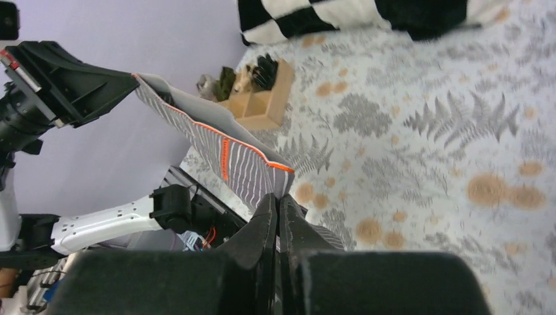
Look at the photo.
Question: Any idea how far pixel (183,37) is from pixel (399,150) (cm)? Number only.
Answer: 66.5

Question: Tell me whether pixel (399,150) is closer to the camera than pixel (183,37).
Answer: yes

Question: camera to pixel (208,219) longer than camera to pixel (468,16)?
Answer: yes

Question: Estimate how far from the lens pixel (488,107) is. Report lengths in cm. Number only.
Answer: 41.7

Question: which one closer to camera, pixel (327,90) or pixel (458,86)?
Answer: pixel (458,86)

